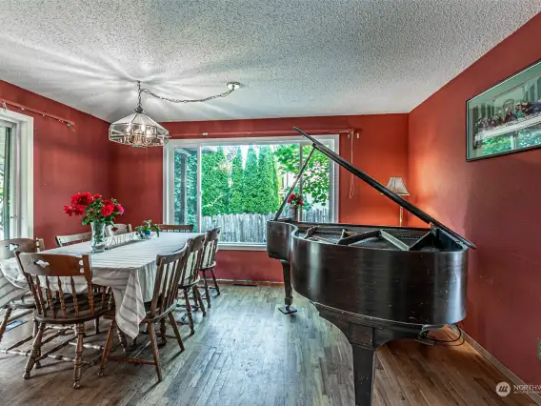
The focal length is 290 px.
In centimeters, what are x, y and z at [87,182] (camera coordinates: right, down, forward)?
(-255, -28, 393)

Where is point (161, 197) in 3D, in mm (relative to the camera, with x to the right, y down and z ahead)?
(-1695, -82, 4426)

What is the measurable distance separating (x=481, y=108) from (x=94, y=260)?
3220mm

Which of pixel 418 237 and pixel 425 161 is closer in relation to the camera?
pixel 418 237

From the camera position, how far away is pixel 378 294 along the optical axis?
4.45 ft

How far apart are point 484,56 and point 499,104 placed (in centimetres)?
53

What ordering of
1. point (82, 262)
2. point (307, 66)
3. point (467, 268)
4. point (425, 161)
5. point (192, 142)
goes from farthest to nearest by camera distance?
point (192, 142) → point (425, 161) → point (307, 66) → point (82, 262) → point (467, 268)

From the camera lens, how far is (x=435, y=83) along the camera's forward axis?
9.92 ft

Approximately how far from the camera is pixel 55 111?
11.2 ft

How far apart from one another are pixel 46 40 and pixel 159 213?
2711 mm

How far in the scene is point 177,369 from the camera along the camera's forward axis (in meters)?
2.06

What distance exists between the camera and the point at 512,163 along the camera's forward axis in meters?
2.07

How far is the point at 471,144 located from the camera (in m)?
2.52

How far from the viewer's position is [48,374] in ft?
6.43

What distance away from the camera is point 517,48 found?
206 centimetres

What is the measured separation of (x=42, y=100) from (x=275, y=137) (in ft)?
9.45

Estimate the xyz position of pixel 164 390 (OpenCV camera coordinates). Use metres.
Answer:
(-0.68, 1.20, 1.83)

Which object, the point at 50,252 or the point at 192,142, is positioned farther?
the point at 192,142

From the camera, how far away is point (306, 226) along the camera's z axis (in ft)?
10.0

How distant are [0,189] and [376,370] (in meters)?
3.91

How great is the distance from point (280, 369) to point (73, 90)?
345 centimetres

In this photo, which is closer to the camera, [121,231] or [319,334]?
[319,334]

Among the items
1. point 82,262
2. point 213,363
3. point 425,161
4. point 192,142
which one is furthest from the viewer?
point 192,142
